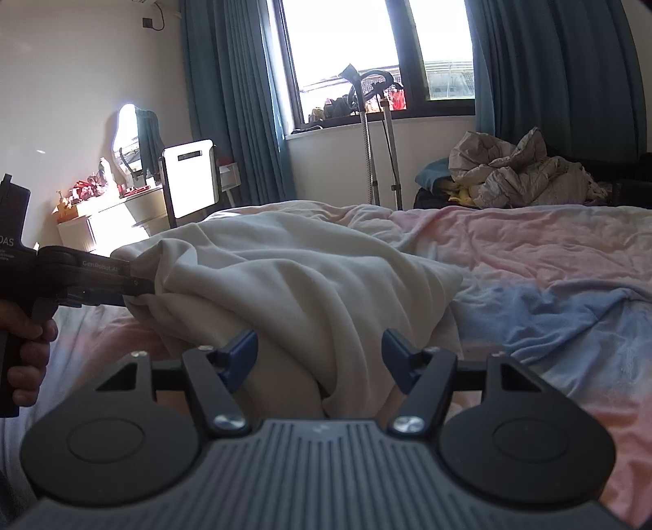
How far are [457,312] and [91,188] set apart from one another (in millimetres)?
1478

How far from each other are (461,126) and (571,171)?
0.72 metres

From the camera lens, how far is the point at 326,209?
603mm

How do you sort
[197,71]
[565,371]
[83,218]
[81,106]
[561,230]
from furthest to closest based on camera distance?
[197,71] → [81,106] → [83,218] → [561,230] → [565,371]

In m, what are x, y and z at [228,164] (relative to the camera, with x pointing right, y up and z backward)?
(-0.596, 0.636, -1.865)

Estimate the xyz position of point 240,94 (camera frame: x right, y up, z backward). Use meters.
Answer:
(-0.504, 1.073, -1.694)

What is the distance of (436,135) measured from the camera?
152.9cm

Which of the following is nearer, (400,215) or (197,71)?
(400,215)

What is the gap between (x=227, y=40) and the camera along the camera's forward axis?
1.55 meters

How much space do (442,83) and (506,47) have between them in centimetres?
48.8

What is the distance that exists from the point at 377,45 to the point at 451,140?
0.77 meters

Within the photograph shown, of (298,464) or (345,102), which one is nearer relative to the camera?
(298,464)

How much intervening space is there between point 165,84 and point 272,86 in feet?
2.51

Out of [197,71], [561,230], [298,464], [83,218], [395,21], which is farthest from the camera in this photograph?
[197,71]

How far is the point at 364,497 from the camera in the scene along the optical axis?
3.8cm

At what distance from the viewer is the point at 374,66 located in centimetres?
161.3

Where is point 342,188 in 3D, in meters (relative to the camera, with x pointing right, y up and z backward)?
(0.142, 0.450, -1.829)

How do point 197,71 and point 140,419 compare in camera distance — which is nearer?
point 140,419

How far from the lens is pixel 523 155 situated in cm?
99.2

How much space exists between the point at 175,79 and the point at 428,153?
1765 mm

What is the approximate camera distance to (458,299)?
0.32 meters

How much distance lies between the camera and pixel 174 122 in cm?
175.6

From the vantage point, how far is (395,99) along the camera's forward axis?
1.63 meters
